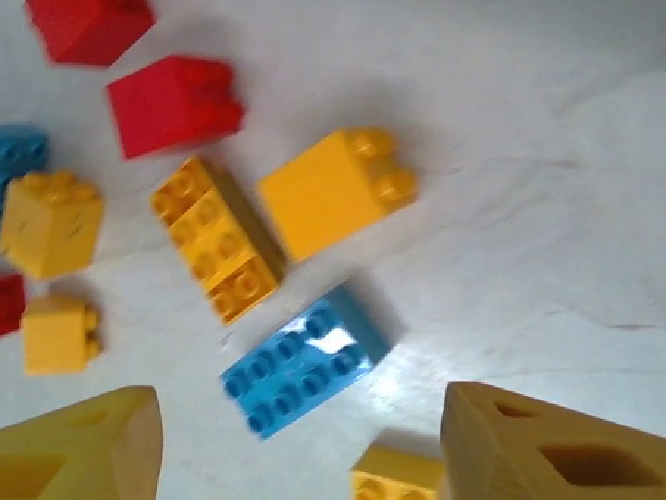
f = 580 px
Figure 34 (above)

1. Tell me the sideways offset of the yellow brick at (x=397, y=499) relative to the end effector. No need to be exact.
Roughly 4 cm right.
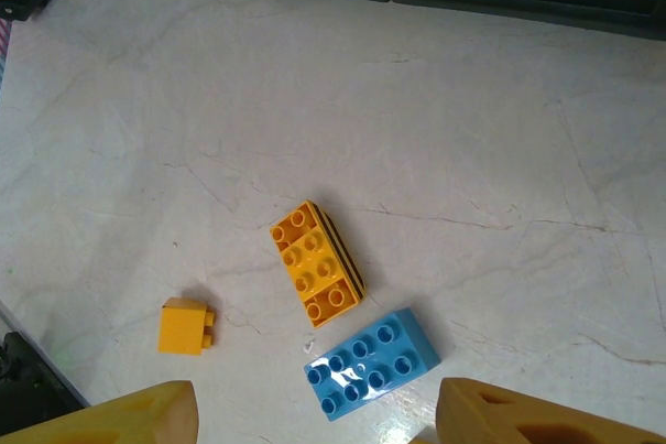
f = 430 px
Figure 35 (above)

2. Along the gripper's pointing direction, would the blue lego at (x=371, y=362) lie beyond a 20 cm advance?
no
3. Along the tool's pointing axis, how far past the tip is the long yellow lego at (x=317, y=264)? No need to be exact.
It's 13 cm.
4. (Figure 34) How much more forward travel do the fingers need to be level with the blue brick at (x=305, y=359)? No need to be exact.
Approximately 10 cm.
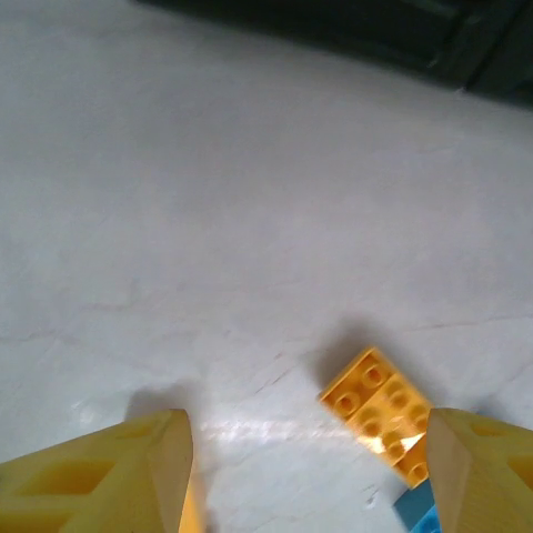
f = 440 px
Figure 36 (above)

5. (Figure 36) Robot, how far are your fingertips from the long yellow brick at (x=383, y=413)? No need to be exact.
My estimate: 10 cm.
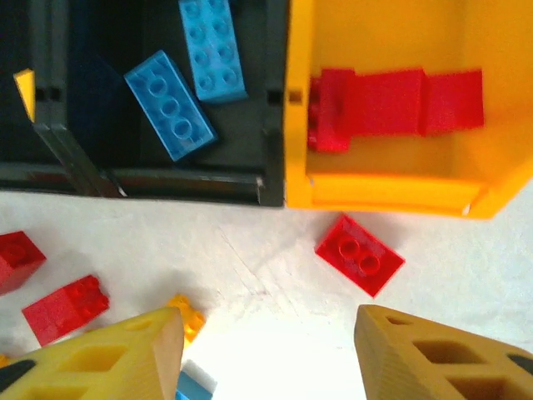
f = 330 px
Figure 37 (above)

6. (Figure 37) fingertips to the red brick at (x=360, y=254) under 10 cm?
no
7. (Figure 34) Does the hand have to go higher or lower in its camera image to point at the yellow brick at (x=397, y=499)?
Down from the camera's view.
